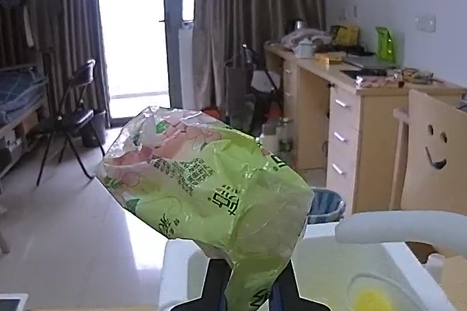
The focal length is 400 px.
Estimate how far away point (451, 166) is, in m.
0.937
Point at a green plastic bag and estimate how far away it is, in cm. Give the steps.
Pixel: (185, 173)
Endpoints: (168, 238), (267, 151)
Apparent size = √((267 − 168)² + (238 − 151)²) = 132 px
Physical size ≈ 3.8 cm
Depth = focal length × physical size / apparent size = 400 × 3.8 / 132 = 11.5 cm
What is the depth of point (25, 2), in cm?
255.2
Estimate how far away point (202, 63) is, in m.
3.444
